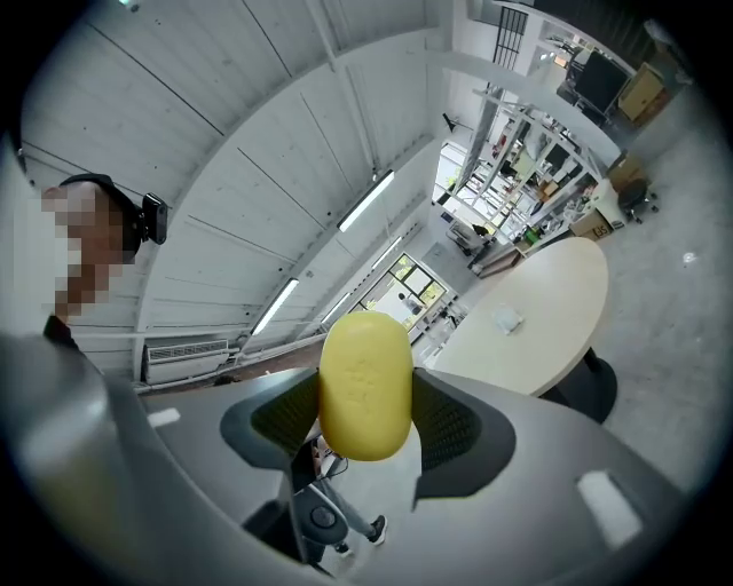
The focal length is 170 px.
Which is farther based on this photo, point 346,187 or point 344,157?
point 346,187

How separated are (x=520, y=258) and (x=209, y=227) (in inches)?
197.97

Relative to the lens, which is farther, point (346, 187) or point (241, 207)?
point (346, 187)

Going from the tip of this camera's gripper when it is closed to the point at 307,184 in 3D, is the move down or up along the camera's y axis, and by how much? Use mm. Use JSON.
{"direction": "up", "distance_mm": 1346}

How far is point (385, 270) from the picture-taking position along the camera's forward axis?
17.360ft

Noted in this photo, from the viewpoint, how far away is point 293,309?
12.843 feet

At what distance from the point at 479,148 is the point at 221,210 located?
361.8cm

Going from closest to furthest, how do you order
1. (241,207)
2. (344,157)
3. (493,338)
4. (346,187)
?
(493,338) → (241,207) → (344,157) → (346,187)

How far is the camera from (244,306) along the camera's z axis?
2.551 metres

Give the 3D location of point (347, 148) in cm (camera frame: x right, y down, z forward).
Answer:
(-24.4, -181.8, 188.5)

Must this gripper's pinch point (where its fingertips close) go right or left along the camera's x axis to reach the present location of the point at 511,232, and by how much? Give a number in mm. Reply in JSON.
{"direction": "right", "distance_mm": 2680}

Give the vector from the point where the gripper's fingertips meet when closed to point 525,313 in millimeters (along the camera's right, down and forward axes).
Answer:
(673, 50, 470)

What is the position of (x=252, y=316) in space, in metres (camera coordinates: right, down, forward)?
(-2.133, 0.525, 2.897)

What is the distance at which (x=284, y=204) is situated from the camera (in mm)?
1882

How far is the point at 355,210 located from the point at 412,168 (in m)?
2.098

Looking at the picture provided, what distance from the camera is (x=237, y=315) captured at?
8.343ft

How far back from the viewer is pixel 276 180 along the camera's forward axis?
157.7cm

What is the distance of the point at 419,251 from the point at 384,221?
2.046 metres

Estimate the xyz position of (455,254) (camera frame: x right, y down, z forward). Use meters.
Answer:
(2.954, -1.129, 5.367)

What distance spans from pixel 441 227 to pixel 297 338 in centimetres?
590.3

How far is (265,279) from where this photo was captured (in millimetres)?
2547

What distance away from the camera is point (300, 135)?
1.367 meters

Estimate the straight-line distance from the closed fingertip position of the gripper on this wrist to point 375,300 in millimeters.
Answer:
5265

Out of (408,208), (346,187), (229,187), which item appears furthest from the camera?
(408,208)

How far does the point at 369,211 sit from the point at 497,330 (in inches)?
128.74

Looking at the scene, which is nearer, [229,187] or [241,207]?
[229,187]

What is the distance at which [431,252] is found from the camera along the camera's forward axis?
5.564 m
